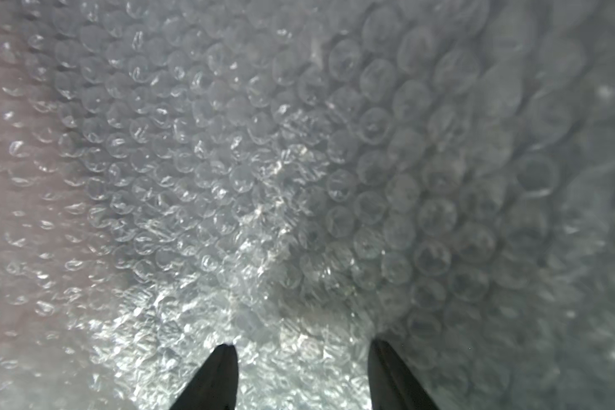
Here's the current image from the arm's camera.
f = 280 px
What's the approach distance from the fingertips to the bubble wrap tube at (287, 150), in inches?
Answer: 0.8 inches.
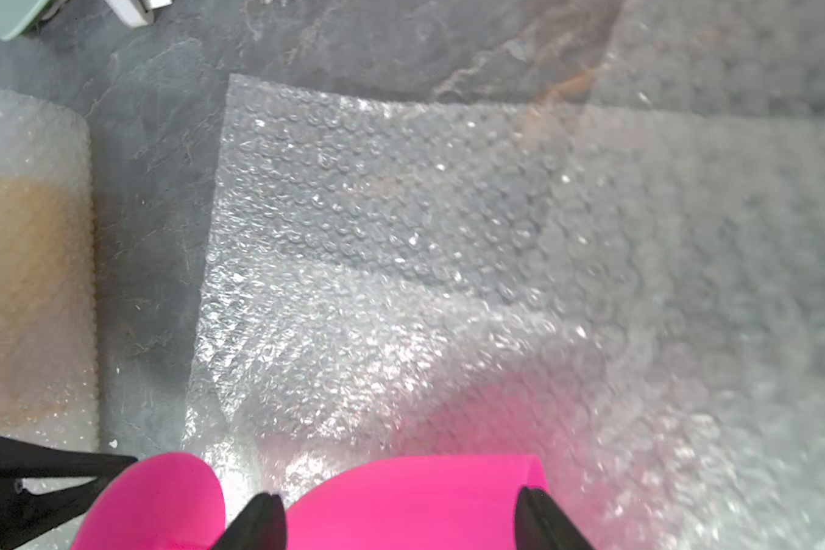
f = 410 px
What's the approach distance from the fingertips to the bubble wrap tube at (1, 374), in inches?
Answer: 6.1 inches.
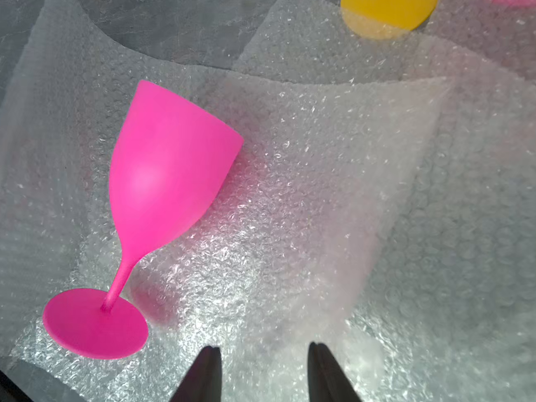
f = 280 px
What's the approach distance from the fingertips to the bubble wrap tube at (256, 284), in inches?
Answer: 4.1 inches.
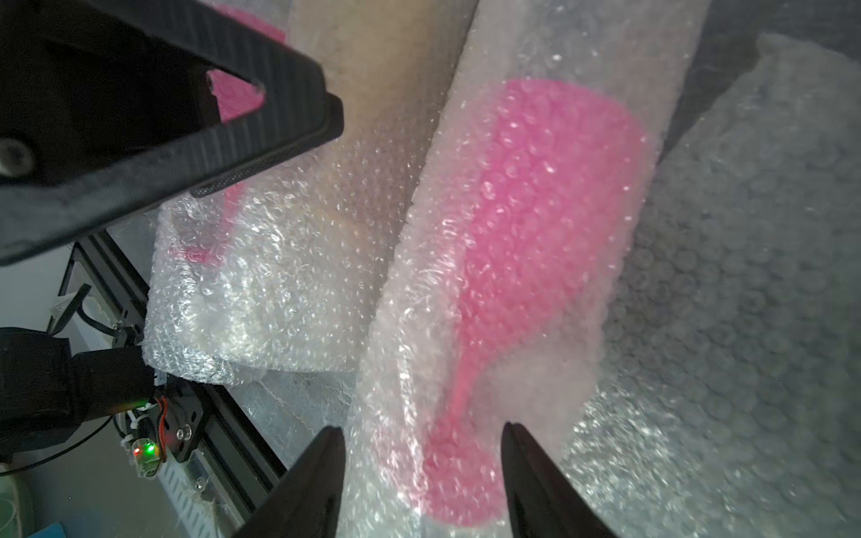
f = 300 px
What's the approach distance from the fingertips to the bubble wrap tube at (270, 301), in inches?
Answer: 3.1 inches.
